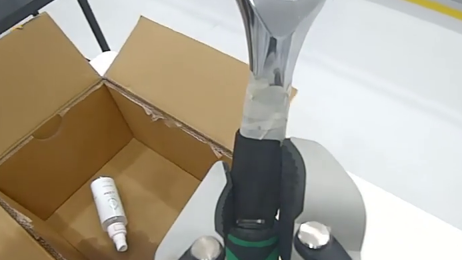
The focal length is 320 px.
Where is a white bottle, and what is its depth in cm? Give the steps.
Position in the image: (111, 214)
Endpoints: (99, 177), (123, 251)
Apparent span = √((123 − 99)² + (251 − 177)²) = 78 px
Real span ≈ 13.2 cm
Distance from the camera = focal length × real span / apparent span = 320 × 13.2 / 78 = 54.2 cm
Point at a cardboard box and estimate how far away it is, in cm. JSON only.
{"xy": [8, 258], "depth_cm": 34.8}
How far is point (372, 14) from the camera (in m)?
1.915
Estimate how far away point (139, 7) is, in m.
1.914
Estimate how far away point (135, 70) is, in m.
0.501
